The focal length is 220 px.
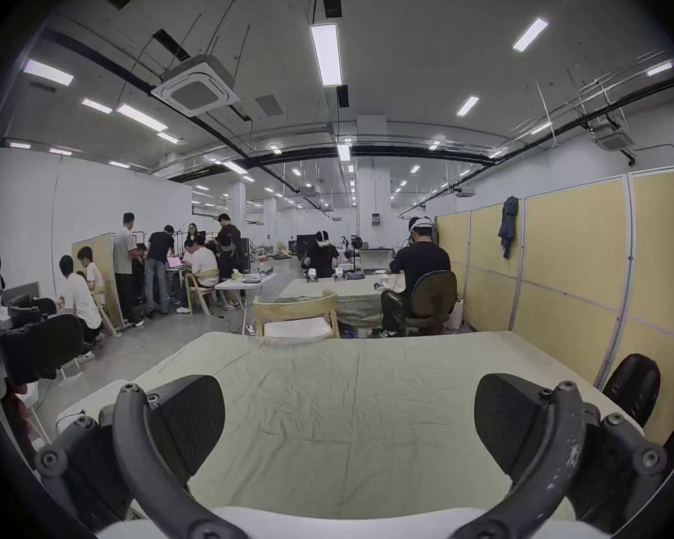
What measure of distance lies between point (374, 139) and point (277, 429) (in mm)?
7391

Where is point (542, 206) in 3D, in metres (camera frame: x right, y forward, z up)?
(1.469, 1.094, 0.456)

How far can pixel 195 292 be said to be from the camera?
308.3cm

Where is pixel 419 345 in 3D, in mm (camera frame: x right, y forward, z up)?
(440, 1099, -414)

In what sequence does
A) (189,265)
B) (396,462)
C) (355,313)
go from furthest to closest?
(189,265) > (355,313) > (396,462)

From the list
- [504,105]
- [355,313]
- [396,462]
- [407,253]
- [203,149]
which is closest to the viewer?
[396,462]

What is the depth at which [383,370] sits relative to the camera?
2.952ft

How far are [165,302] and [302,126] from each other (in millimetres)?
6444

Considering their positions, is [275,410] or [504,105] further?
[504,105]

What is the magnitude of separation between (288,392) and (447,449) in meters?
0.597

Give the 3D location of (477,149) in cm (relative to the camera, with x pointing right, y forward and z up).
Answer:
(477.1, 587.8, 416.4)

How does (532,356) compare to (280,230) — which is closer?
(532,356)

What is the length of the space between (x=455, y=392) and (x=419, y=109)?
7.578 m

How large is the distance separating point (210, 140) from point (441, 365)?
855.6 centimetres

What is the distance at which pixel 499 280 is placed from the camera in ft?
5.579

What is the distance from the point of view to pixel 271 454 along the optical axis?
0.470m

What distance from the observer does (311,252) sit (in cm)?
361.7

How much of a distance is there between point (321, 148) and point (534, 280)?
20.615 ft

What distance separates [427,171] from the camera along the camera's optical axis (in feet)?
22.460

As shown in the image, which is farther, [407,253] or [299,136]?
[299,136]

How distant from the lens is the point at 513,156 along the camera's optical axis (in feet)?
15.483

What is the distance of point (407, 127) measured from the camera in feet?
20.258

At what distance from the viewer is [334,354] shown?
1.066 m
